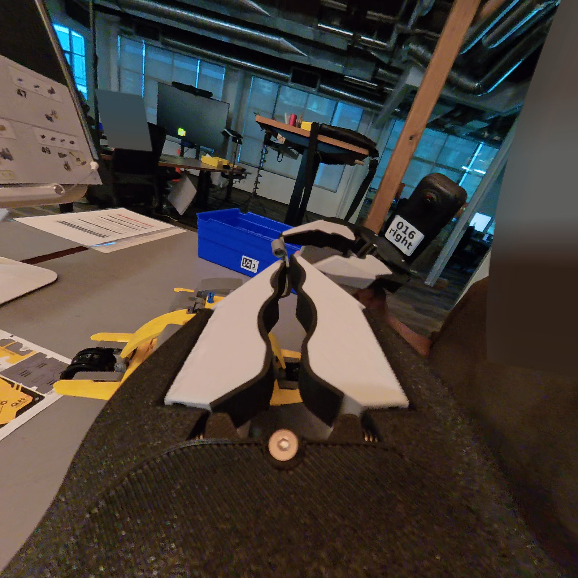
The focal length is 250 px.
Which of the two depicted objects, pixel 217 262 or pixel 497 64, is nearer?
pixel 217 262

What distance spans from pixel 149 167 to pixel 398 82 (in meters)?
4.16

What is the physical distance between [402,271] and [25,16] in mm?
531

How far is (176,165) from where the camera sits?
2697 mm

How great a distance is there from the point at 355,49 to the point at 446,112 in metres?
2.02

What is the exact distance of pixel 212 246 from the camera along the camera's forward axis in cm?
57.1

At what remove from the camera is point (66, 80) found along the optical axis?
0.34 metres

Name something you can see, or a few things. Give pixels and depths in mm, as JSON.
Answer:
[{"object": "blue bin", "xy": [228, 241], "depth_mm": 552}, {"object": "grey table", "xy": [96, 289], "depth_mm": 386}, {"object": "yellow brick-built vehicle", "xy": [132, 353], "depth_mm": 197}]

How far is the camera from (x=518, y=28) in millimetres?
2408

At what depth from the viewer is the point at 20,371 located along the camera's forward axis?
0.792 ft

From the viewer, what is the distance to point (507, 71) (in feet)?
9.20

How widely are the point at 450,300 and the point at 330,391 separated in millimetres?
4102

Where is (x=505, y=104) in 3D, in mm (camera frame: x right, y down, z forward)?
(2981, -2543, 3438)

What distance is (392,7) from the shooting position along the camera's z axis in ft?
10.29

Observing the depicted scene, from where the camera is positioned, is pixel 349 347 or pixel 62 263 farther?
pixel 62 263

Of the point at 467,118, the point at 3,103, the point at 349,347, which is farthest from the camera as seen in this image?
the point at 467,118

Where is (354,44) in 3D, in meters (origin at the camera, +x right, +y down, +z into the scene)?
(0.966, -3.660, 3.704)

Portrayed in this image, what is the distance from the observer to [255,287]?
10.8cm
